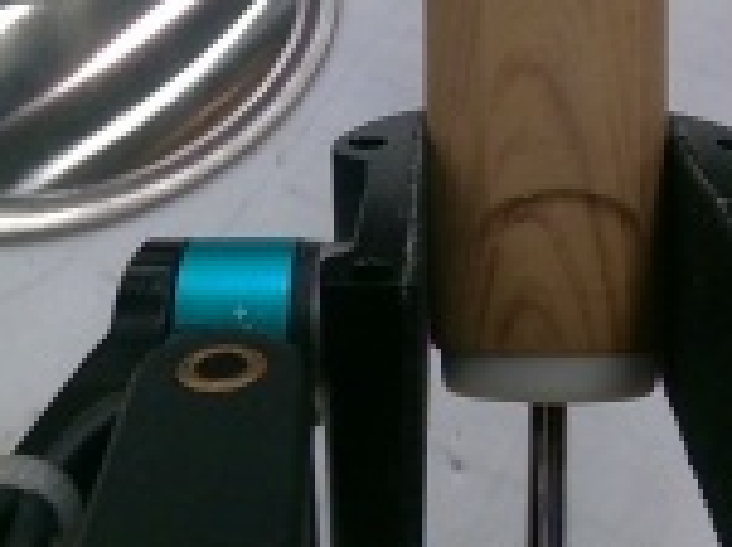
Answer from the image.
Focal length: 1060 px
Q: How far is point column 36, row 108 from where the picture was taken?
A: roughly 251 mm
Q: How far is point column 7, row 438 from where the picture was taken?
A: roughly 213 mm
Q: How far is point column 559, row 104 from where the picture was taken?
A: roughly 83 mm
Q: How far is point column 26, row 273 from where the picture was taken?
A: roughly 234 mm
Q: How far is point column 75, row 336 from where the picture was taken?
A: roughly 224 mm
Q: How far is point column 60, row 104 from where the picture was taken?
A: roughly 252 mm
